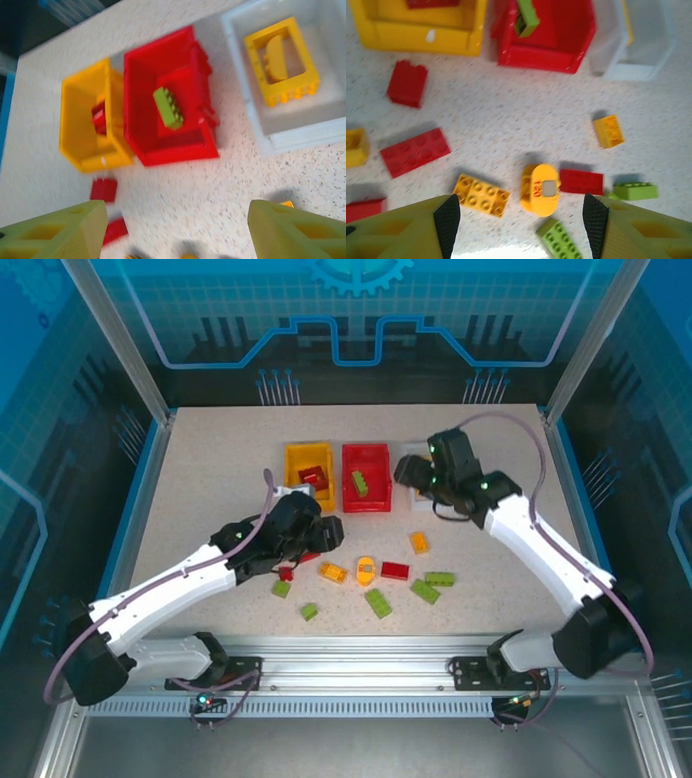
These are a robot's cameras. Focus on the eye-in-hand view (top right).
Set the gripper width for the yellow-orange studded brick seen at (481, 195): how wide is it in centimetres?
3.3 cm
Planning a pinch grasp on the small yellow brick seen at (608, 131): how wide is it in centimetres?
3.9 cm
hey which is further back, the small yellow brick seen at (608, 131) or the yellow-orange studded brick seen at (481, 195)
The small yellow brick
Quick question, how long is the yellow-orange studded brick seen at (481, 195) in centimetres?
6.2 cm
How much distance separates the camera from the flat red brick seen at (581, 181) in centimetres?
29.2 cm
